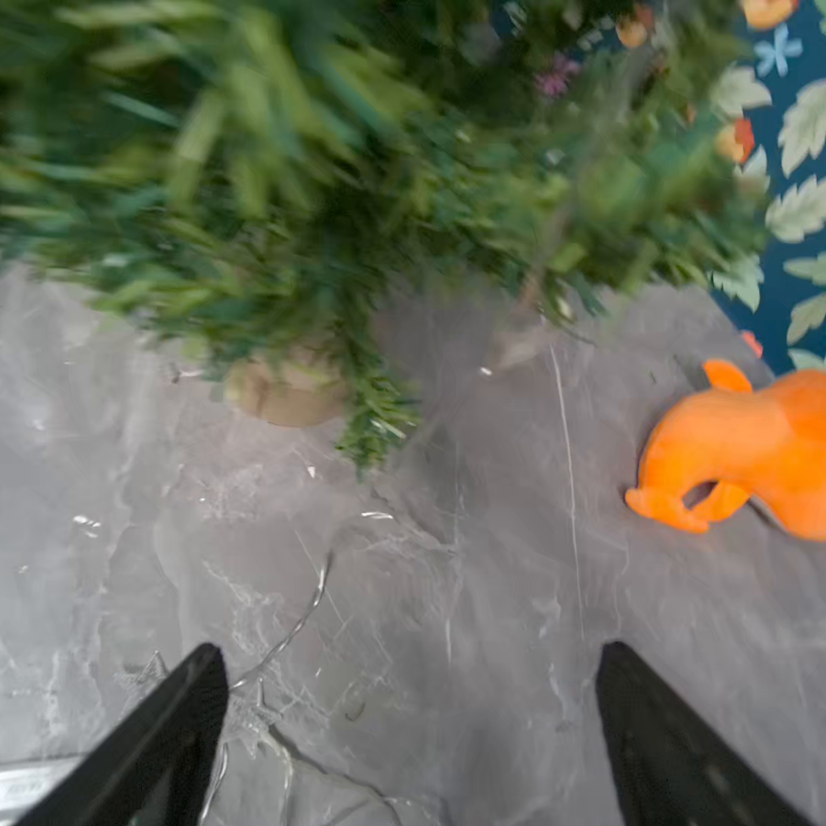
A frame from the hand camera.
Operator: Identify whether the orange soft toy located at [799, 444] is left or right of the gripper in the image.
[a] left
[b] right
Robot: b
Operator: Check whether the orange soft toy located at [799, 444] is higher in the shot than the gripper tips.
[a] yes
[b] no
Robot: a
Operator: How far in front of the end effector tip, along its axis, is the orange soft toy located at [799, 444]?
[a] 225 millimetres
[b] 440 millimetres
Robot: a
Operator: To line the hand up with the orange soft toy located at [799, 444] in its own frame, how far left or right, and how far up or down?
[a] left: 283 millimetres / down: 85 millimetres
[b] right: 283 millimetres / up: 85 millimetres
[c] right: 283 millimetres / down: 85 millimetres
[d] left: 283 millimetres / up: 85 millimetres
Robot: c
